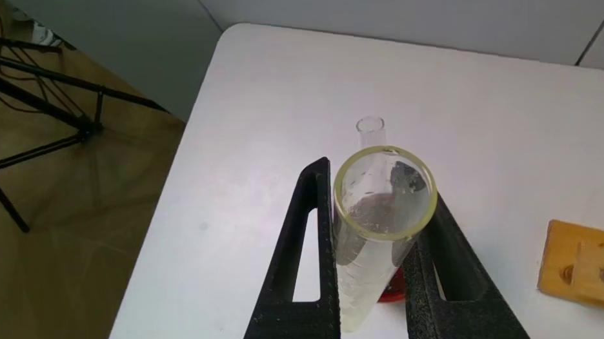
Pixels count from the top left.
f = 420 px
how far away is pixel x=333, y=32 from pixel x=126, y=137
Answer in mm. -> 1210mm or so.
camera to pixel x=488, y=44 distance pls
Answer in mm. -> 405mm or so.
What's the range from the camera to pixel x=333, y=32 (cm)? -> About 48.2cm.
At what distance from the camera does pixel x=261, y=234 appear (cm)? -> Roughly 43.3cm.
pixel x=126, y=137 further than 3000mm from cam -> no
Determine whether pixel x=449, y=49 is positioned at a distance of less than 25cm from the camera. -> no
